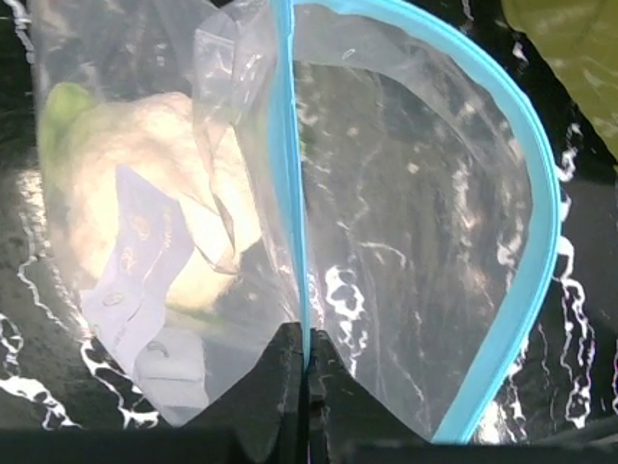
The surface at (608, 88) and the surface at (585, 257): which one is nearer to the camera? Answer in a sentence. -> Between the surface at (608, 88) and the surface at (585, 257), the one closer to the camera is the surface at (608, 88).
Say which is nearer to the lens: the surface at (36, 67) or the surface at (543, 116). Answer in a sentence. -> Between the surface at (36, 67) and the surface at (543, 116), the one closer to the camera is the surface at (36, 67).
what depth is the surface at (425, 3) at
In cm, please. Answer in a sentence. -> In camera coordinates, the surface at (425, 3) has a depth of 35.4 centimeters.
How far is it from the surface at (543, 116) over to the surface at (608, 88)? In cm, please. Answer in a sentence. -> The straight-line distance between the surface at (543, 116) and the surface at (608, 88) is 7.0 centimeters.
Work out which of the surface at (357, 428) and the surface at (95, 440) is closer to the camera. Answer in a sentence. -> Of the surface at (357, 428) and the surface at (95, 440), the one in front from the camera's view is the surface at (95, 440).
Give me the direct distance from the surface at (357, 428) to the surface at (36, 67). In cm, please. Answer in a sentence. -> A string stretched from the surface at (357, 428) to the surface at (36, 67) would measure 30.3 centimeters.
